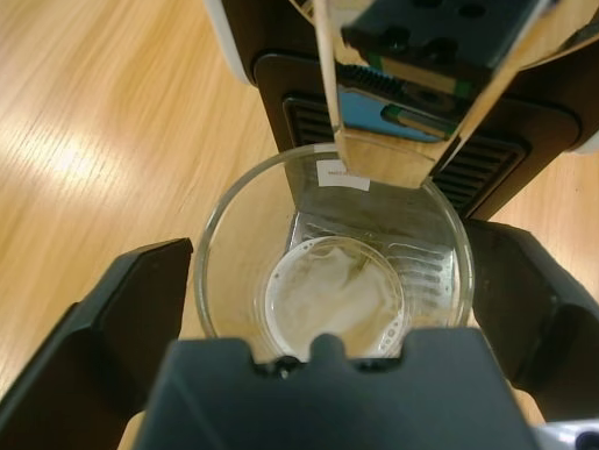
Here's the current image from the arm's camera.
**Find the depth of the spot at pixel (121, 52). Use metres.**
Its depth is about 0.280 metres.

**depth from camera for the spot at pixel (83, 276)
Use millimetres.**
Looks like 214 millimetres.

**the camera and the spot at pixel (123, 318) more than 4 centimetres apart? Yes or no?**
Yes.

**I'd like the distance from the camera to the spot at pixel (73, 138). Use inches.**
The depth is 10.0 inches.

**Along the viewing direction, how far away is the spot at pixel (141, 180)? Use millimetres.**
Estimated at 235 millimetres.

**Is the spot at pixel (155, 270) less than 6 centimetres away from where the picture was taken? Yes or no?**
No.

